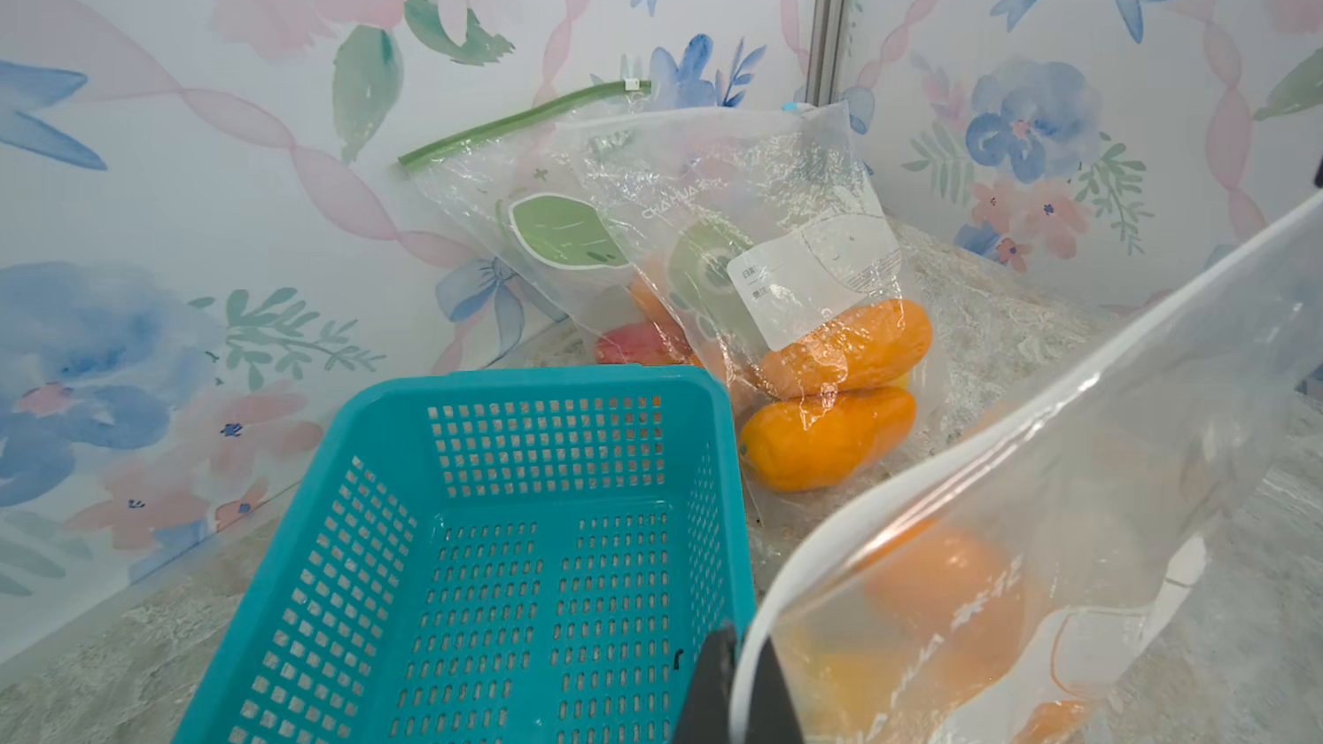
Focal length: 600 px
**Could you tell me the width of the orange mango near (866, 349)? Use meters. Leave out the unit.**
0.055

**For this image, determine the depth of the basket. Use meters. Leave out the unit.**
0.432

